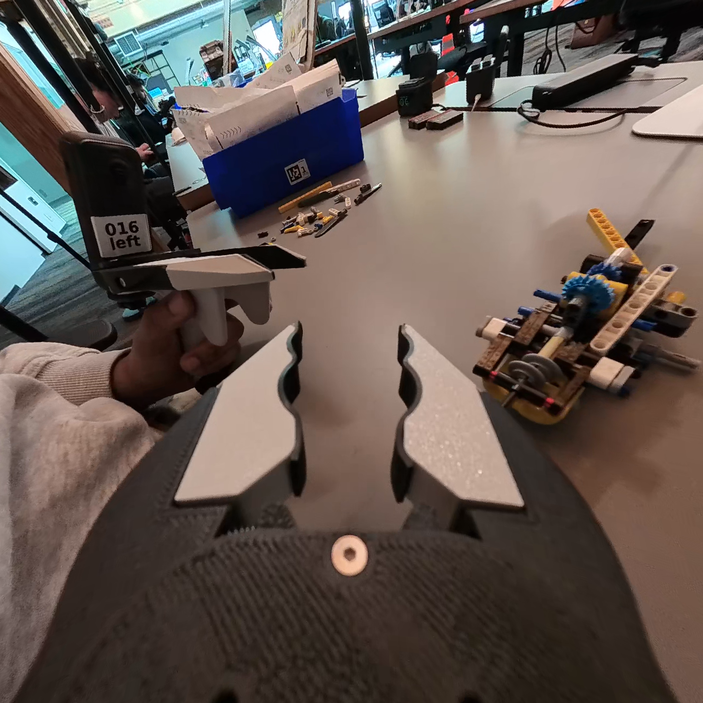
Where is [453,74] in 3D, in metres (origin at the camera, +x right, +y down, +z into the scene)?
(0.900, -2.450, 2.613)

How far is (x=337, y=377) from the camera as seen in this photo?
23.0 centimetres

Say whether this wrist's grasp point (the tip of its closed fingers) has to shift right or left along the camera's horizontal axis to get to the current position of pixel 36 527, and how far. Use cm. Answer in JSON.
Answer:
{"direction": "left", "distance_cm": 15.2}

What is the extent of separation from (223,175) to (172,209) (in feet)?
2.643

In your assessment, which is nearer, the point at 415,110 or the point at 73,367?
the point at 73,367

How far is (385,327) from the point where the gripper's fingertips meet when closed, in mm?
102

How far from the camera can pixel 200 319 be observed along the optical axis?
201 millimetres

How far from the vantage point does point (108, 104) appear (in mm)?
1058

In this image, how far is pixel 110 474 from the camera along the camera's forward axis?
18.0 centimetres

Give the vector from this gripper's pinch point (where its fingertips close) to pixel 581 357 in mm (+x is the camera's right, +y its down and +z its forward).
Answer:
(114, 18, -7)

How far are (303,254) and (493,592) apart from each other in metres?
0.383

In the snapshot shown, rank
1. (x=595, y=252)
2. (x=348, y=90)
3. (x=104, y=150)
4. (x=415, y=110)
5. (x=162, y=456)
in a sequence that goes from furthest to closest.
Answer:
1. (x=415, y=110)
2. (x=348, y=90)
3. (x=595, y=252)
4. (x=104, y=150)
5. (x=162, y=456)

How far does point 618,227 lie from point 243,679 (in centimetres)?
35.1

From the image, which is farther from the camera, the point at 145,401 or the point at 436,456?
the point at 145,401

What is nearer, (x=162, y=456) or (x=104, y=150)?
(x=162, y=456)

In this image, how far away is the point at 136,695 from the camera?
3.7 centimetres

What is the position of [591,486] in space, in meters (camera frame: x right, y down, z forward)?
(0.114, 0.064, 0.140)

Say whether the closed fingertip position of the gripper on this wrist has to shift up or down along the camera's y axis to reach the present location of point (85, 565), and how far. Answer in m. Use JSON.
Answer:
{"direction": "down", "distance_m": 0.052}

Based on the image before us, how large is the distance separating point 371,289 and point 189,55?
6.576 meters

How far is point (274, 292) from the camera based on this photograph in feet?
1.112

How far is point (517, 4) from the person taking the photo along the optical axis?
56.64 inches

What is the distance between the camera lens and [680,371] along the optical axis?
162mm

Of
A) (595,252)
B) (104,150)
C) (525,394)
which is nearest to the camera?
(525,394)

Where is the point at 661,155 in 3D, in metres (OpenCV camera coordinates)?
(0.313, -0.198, 0.298)

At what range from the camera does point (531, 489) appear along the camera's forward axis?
64 mm

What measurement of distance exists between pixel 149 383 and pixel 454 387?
247 millimetres

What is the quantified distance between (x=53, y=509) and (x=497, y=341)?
9.78 inches
